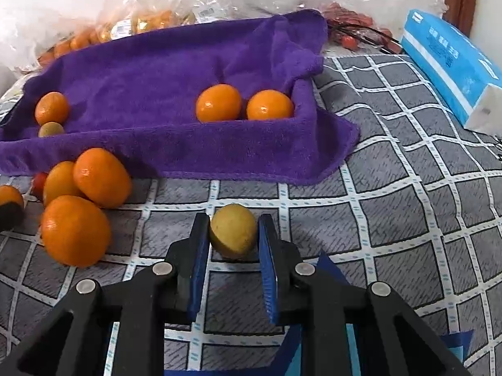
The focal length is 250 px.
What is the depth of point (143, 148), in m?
0.151
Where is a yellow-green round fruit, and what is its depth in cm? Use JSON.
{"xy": [232, 223], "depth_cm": 10.6}
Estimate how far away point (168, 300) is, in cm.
6.5
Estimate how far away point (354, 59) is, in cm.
24.7
